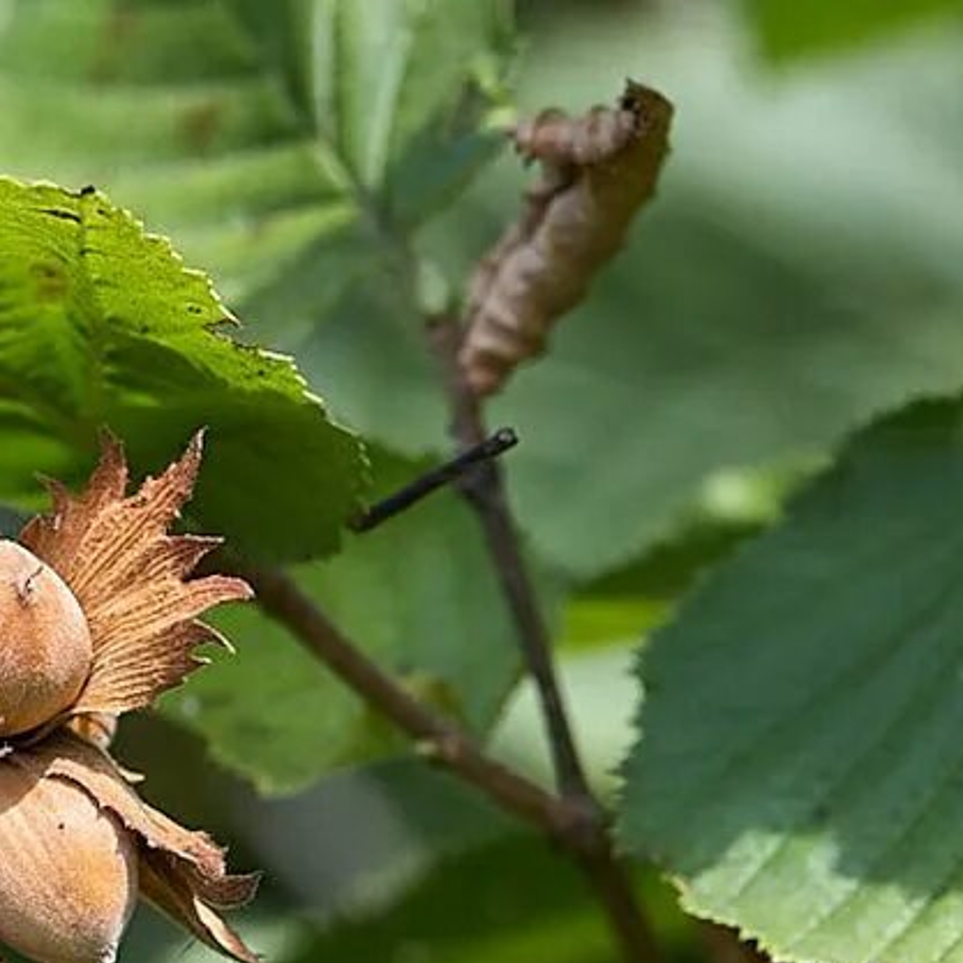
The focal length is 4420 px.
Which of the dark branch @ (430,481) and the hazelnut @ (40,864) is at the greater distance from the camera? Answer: dark branch
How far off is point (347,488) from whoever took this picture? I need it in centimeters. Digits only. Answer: 37.8
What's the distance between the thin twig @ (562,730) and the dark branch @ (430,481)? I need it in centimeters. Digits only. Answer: 3.2
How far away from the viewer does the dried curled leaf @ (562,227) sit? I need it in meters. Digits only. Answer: 0.402
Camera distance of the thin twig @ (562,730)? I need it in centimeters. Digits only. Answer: 41.3
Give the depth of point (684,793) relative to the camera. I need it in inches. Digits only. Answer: 15.8
